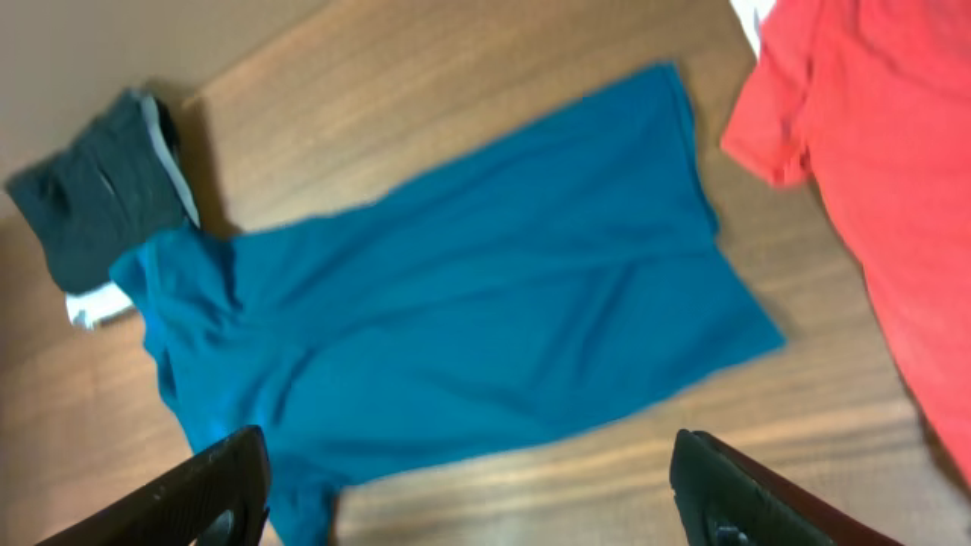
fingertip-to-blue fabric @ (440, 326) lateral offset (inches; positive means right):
-1.7
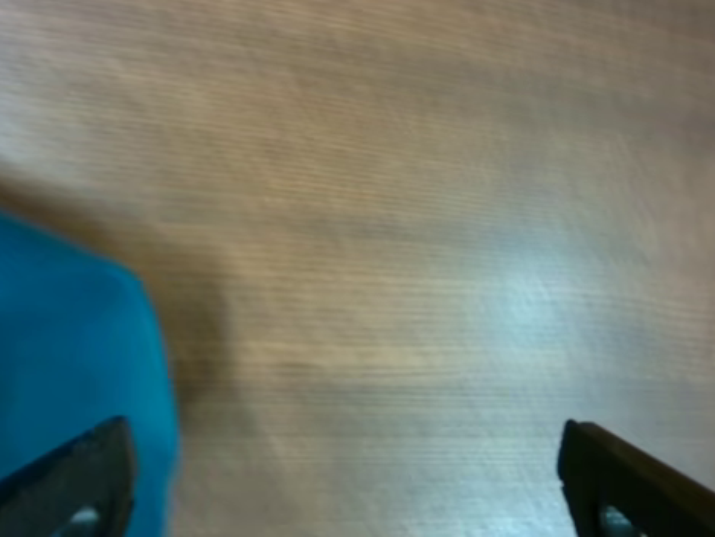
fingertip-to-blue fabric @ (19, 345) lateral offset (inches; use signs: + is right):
-3.9
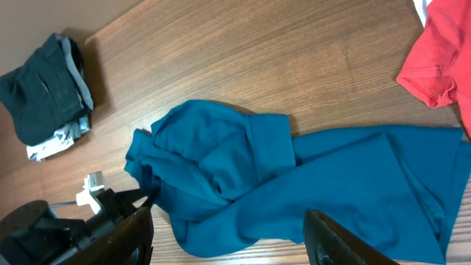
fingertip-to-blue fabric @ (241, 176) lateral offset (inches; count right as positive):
+0.5
